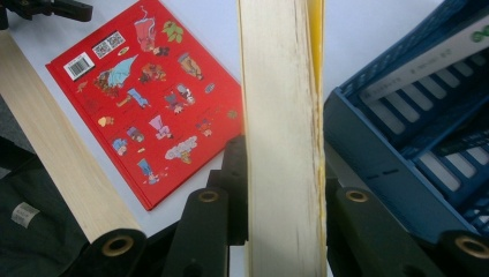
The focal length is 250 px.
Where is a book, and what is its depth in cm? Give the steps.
Pixel: (151, 91)
Edge pixels: (97, 138), (213, 56)
Size in pixels = sqrt((213 - 97)^2 + (138 - 56)^2) = 142 px
Actual size: about 17.4 cm
Distance from the camera = focal length * actual size / size in pixels = 250 * 17.4 / 142 = 30.6 cm
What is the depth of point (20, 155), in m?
0.544
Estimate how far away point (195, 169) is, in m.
0.284
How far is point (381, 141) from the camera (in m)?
0.202
